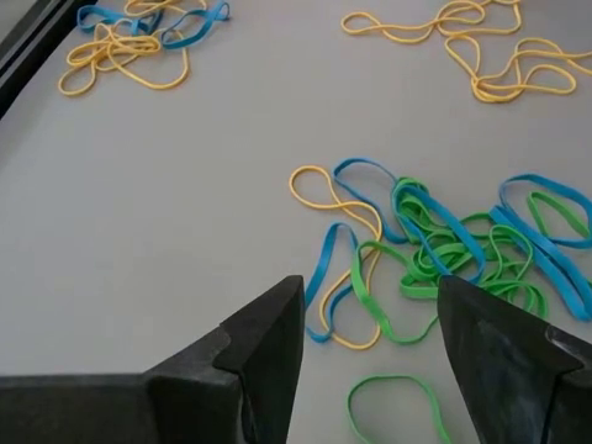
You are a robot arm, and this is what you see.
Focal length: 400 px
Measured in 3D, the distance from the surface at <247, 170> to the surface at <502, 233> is 7 in.
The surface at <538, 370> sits 2 in from the camera.
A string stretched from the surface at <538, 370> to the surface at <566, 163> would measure 10 in.
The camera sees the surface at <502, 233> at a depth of 9 in.
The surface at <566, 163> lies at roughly 10 in from the camera.
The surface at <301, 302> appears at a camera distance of 4 in.
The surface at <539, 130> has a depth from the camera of 11 in.
